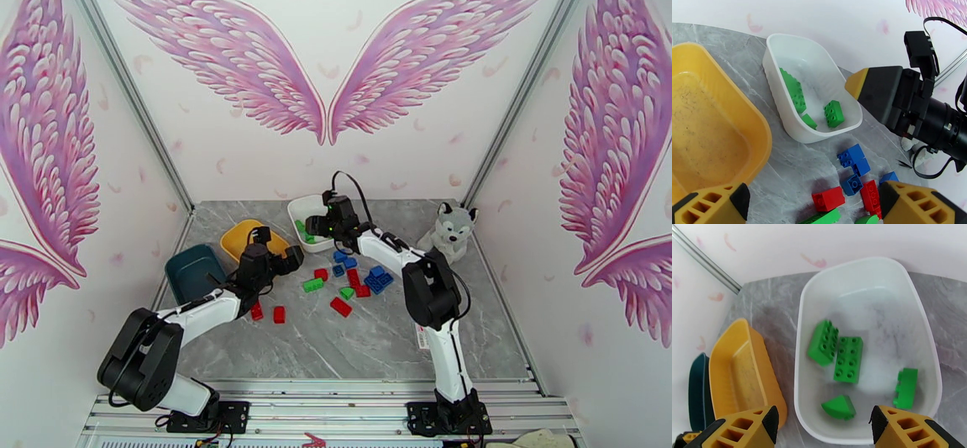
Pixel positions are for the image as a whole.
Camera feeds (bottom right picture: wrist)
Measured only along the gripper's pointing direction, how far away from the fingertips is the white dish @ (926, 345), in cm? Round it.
7
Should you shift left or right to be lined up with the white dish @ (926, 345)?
right
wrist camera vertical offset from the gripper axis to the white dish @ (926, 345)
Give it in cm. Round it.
up: 1
